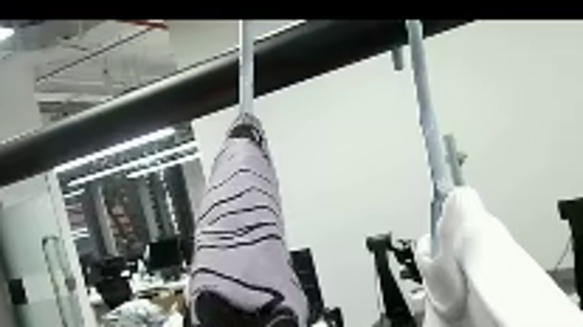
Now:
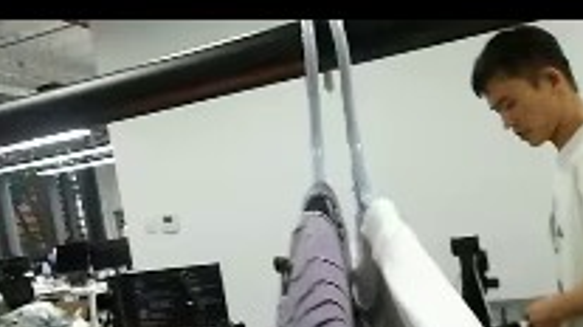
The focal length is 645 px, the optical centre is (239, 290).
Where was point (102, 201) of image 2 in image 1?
[191, 197]
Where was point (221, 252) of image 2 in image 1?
[312, 239]
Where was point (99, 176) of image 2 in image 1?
[186, 172]
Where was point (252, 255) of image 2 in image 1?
[344, 239]
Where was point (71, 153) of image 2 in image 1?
[158, 153]
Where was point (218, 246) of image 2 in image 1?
[309, 233]
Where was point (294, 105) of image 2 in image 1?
[379, 81]
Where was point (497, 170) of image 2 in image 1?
out of view
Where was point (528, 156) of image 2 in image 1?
out of view
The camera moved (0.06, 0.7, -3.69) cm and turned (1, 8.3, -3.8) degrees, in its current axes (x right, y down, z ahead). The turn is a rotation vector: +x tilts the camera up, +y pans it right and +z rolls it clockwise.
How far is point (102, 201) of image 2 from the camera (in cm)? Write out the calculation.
Match in image 1: (191, 197)
Lens distortion: small
Without the rotation = (191, 197) rotated by (-1, -8.3, 3.8) degrees = (102, 200)
Shift in y = 200 - 201 = -1 px, too small to triangulate
Estimated depth ≈ 394.3 cm
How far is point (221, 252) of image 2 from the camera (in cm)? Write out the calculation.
Match in image 1: (312, 239)
Lens distortion: small
Without the rotation = (312, 239) rotated by (-1, -8.3, 3.8) degrees = (221, 252)
Shift in x = 221 - 221 = 0 px, too small to triangulate
Estimated depth ≈ 313.1 cm
